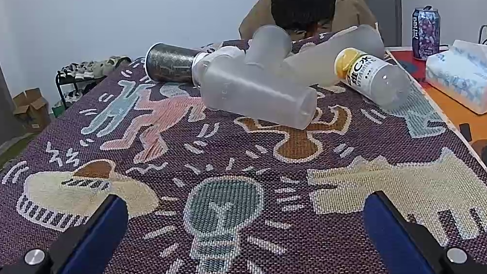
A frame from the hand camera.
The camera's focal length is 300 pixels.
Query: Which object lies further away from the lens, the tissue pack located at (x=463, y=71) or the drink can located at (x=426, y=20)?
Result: the drink can
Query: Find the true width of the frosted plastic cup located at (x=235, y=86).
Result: 7.0 cm
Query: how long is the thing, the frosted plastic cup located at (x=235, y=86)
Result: 16.7 cm
